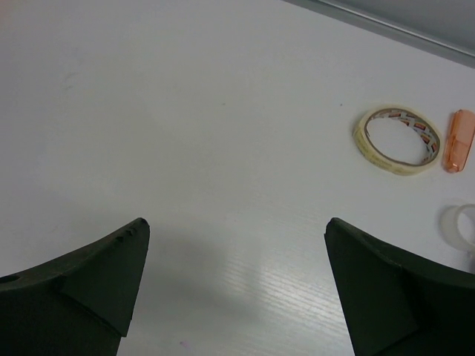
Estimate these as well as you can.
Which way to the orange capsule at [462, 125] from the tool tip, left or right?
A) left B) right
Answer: B
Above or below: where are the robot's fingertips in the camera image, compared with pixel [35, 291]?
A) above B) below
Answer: A
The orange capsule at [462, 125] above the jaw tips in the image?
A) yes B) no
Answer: A
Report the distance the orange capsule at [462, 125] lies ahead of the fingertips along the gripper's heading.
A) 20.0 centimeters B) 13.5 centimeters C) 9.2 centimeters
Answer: A
